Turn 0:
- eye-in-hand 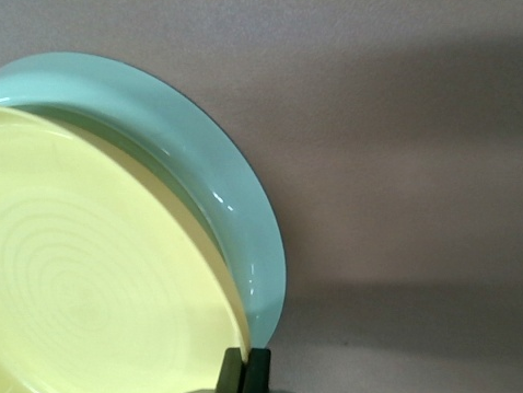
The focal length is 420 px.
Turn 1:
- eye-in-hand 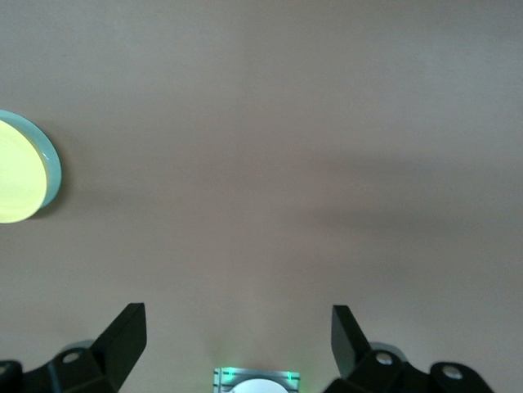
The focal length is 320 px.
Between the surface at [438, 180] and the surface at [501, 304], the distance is 320 mm.
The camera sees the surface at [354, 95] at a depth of 518 mm.
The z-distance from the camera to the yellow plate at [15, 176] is 531 mm.
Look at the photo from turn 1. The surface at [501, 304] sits 650 mm from the camera.
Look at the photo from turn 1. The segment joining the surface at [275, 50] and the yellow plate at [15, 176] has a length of 484 mm.
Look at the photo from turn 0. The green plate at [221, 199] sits 172 mm from the camera.
